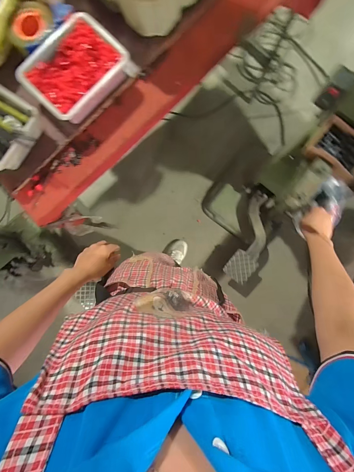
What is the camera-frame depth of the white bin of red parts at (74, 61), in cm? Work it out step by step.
Opposite edges: (109, 33), (39, 104)
True size parallel to the image plane ≈ 26.0 cm
Apparent size = √((109 − 39)² + (104 − 33)²) = 100 px
Focal length ≈ 240 px
Distance = focal length × true size / apparent size = 240 × 26.0 / 100 = 62.4 cm
